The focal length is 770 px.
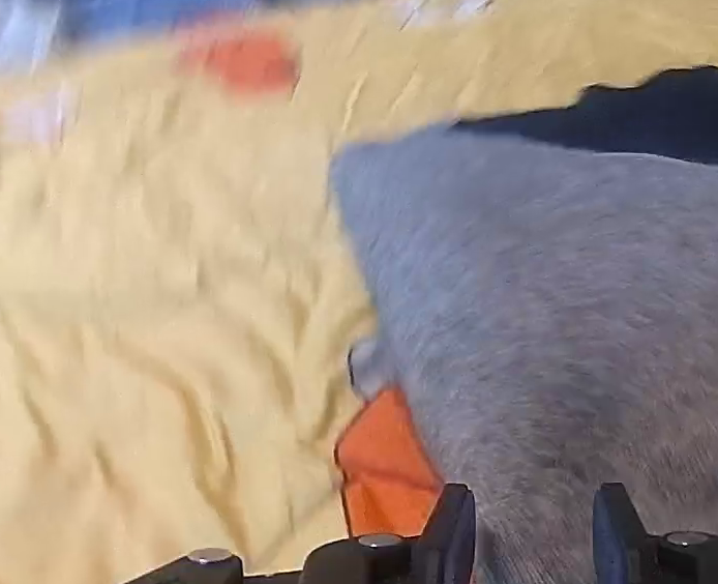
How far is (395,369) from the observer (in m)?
0.254

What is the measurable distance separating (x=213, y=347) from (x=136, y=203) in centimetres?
14.5

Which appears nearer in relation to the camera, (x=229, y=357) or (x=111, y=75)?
(x=229, y=357)

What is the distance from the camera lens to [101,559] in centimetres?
21.7

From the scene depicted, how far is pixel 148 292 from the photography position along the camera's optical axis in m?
0.332

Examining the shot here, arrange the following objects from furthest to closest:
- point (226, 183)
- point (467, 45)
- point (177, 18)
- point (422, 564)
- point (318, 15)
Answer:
point (177, 18) → point (318, 15) → point (467, 45) → point (226, 183) → point (422, 564)

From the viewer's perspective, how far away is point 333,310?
30.1cm

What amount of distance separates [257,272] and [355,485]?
132 millimetres

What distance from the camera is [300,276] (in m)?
0.326

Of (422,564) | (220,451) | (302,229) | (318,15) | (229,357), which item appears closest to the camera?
(422,564)

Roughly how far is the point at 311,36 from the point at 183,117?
15.2 centimetres

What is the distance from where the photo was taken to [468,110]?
458mm

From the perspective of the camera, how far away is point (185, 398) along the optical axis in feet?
0.886

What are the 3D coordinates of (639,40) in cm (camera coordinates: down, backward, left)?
(-19.0, -52.9, -20.2)

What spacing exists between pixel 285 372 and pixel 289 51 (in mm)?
367

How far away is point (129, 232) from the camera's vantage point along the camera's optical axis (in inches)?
14.88

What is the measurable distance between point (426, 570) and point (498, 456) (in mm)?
85

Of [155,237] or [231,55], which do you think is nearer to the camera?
[155,237]

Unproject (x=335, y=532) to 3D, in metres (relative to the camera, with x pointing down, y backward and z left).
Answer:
(0.068, -0.215, 0.008)

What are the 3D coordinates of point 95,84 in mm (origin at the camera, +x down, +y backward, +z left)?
(-158, -566, 210)

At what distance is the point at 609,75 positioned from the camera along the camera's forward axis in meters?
0.484

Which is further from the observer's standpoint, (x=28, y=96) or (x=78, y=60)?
(x=78, y=60)

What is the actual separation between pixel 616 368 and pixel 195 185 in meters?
0.285
